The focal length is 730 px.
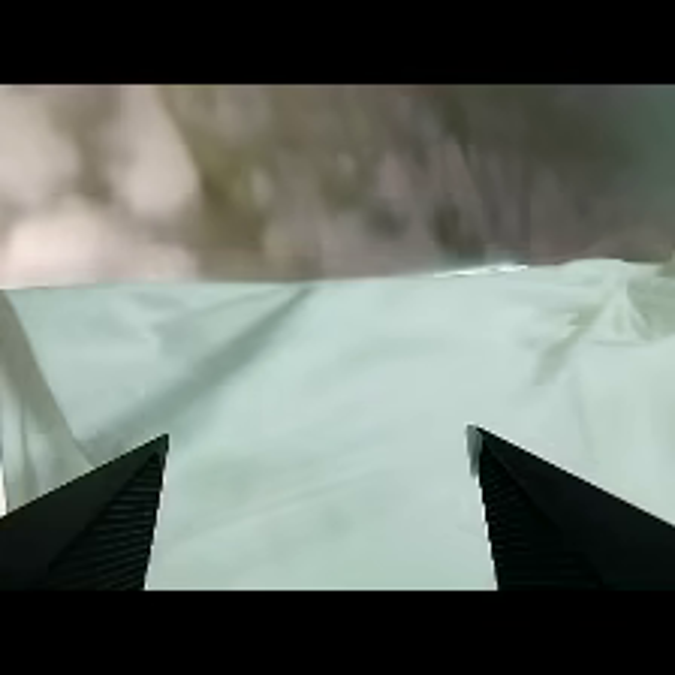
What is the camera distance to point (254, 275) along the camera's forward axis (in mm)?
314

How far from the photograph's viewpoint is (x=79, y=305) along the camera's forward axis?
0.857ft

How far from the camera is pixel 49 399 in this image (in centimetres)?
25.0

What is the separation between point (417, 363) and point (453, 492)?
0.071 metres

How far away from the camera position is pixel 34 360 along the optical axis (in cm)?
24.8

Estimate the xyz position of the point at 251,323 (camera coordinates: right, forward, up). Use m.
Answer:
(-0.027, 0.310, 0.011)

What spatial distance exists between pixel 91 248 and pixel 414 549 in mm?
208

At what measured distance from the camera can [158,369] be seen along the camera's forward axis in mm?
278

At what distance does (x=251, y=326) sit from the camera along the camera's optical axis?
309 mm

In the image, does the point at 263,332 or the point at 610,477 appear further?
the point at 610,477

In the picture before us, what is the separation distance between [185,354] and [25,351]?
0.204 feet

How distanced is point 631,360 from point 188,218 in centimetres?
36.4

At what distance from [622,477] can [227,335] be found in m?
0.331

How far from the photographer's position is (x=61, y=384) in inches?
9.96

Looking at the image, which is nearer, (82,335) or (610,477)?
(82,335)

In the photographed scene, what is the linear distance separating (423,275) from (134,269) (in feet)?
0.543

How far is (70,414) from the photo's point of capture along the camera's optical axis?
0.253m

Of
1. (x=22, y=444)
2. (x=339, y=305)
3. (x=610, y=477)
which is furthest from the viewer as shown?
(x=610, y=477)

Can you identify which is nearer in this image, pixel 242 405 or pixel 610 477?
pixel 242 405

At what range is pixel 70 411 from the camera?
0.253m

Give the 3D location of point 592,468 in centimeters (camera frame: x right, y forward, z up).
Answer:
(18.2, 47.5, -7.8)

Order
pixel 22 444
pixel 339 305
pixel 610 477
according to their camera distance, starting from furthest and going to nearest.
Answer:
pixel 610 477 → pixel 339 305 → pixel 22 444

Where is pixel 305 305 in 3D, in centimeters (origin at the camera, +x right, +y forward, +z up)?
(-0.4, 33.1, 2.0)
